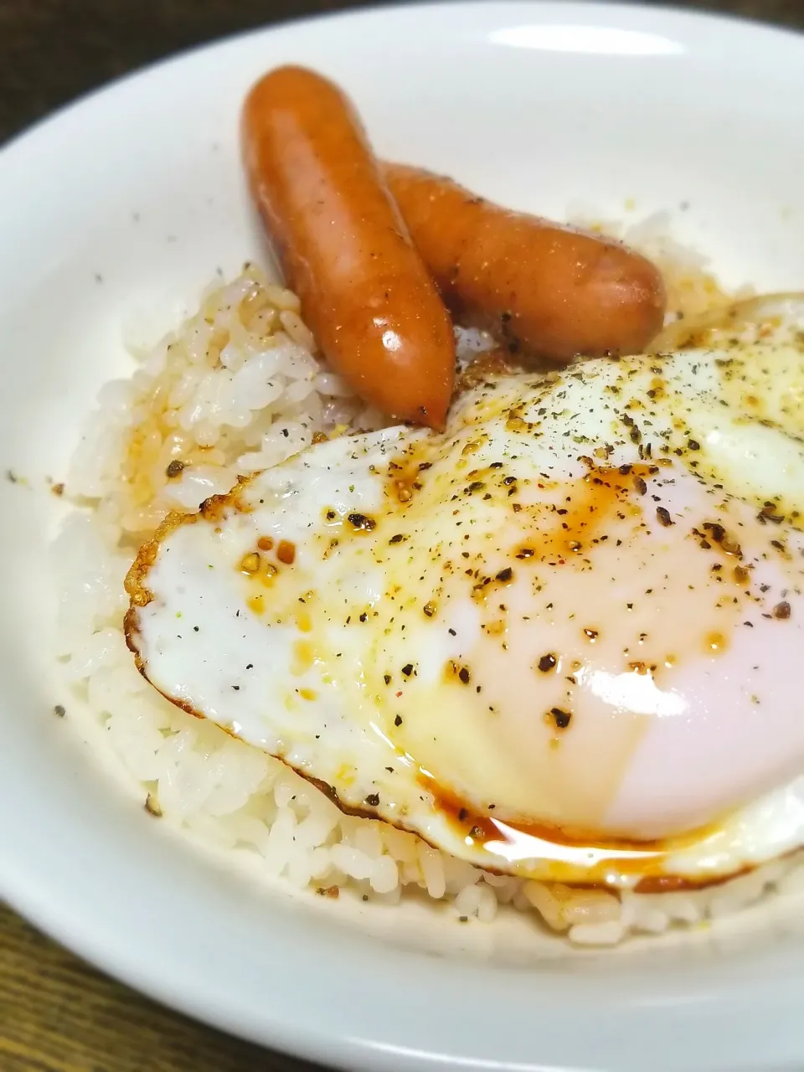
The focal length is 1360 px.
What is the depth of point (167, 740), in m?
0.23
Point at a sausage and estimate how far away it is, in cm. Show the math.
Pixel: (347, 247)
Opposite edges: (270, 73), (431, 427)
Apparent size = √((431 − 270)² + (427 − 73)²) = 389 px
Actual size ≈ 7.3 cm
Depth = focal length × actual size ÷ apparent size = 1360 × 7.3 ÷ 389 = 25.5 cm
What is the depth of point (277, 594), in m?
0.23
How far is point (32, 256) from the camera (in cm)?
26.9
